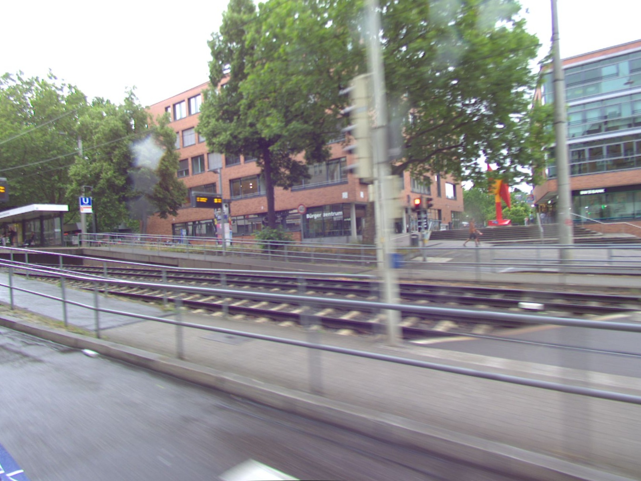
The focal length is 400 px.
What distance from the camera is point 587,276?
38.6ft

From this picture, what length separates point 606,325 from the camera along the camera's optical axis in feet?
21.1

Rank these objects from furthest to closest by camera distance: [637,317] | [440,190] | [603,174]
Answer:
[440,190] → [603,174] → [637,317]

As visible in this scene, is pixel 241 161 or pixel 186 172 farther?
pixel 186 172

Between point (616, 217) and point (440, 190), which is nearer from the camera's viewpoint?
point (616, 217)

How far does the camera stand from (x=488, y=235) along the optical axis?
105 ft

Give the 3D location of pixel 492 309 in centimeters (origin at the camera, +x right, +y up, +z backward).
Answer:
(351, -137, -840)

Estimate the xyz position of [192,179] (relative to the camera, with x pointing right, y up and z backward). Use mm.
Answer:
(-14330, 6592, -44041)

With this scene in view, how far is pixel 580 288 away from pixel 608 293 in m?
0.68

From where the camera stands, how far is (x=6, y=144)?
3414cm

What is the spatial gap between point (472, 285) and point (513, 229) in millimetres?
23143

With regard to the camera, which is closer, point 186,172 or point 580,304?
point 580,304

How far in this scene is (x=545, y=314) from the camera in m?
7.71

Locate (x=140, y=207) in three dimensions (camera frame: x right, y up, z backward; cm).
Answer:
(-1600, 282, -3466)

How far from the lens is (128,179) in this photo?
3163cm

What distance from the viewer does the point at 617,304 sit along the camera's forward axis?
29.2ft

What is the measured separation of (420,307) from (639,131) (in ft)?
116

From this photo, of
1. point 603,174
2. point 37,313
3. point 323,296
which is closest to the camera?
point 37,313

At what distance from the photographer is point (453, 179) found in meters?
25.1

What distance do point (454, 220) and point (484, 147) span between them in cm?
4041

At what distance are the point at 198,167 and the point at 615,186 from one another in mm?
40682

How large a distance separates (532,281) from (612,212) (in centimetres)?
3247

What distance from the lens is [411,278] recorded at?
12.7 meters
